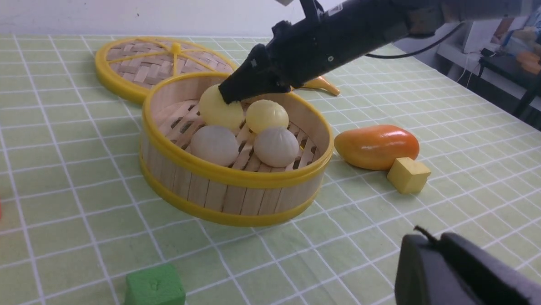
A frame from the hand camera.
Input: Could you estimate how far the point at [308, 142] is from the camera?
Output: 51 centimeters
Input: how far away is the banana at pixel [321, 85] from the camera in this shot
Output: 76 centimeters
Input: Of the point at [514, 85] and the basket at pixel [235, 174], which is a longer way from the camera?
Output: The point at [514, 85]
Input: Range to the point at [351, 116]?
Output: 74 centimeters
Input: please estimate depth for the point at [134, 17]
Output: 72 centimeters
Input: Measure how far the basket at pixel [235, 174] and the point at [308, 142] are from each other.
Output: 16 centimeters
